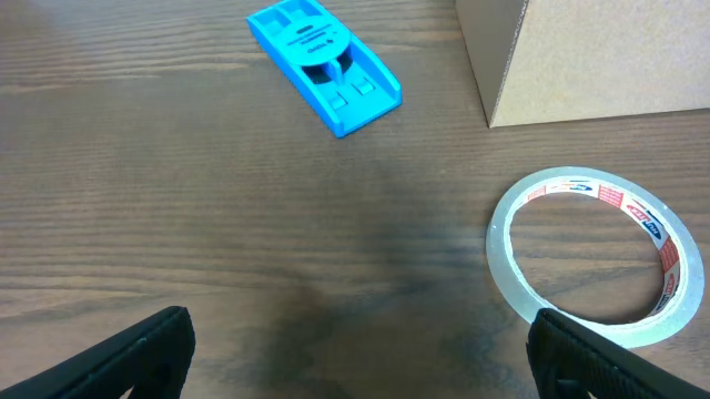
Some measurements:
- can u tell if the tape roll is left or right of gripper
A: right B: left
- A
- How far to go forward till I'm level with the tape roll?
A: 52 mm B: 25 mm C: 108 mm
- C
